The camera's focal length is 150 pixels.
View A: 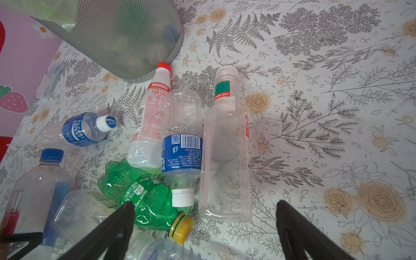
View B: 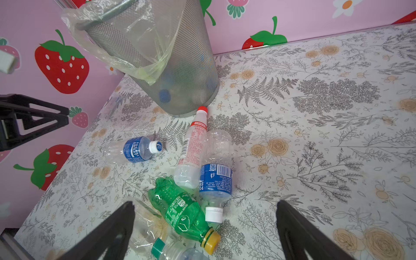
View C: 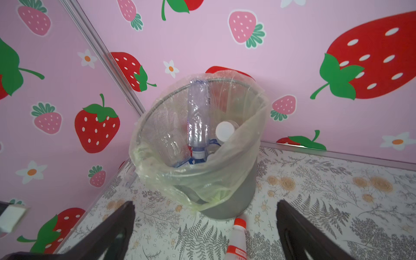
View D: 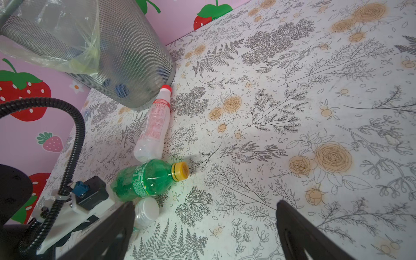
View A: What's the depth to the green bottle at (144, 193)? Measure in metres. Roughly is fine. Approximately 0.20 m.
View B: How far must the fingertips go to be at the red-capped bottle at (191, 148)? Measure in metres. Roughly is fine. Approximately 0.22 m.
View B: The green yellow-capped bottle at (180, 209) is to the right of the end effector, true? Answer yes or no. No.
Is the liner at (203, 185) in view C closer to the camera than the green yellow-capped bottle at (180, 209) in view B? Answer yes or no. Yes.
